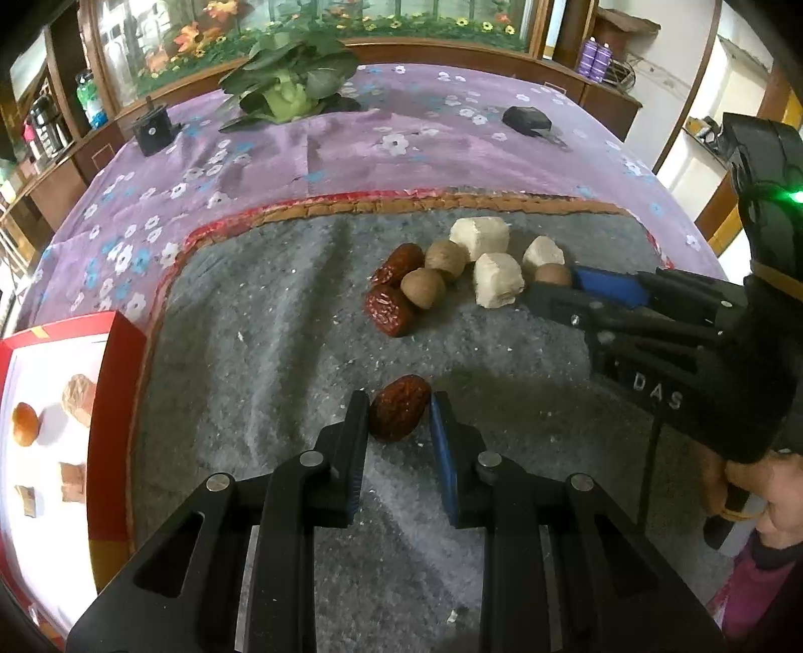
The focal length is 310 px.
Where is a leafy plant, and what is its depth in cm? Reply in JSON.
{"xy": [291, 86], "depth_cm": 23.9}
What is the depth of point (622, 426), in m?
0.132
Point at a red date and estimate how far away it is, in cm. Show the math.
Position in the image: (400, 415)
Endpoints: (380, 440), (416, 375)
Apparent size = sqrt((416 - 380)^2 + (440 - 375)^2) = 74 px
Physical size: about 3.0 cm
Depth = focal length * physical size / apparent size = 310 * 3.0 / 74 = 12.6 cm
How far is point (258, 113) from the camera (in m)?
0.272
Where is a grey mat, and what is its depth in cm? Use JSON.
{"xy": [261, 362], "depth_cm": 14.1}
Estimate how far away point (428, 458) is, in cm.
12.4
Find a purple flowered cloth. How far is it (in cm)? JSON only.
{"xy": [352, 156], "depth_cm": 23.3}
